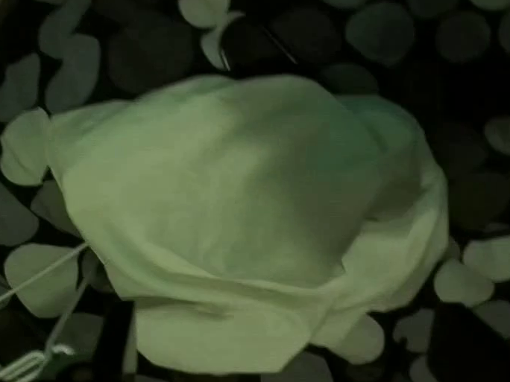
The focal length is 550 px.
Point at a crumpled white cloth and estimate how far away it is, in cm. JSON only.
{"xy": [250, 214], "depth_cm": 40.6}
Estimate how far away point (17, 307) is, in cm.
65.6
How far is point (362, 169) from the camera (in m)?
0.383
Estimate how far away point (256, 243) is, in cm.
40.5
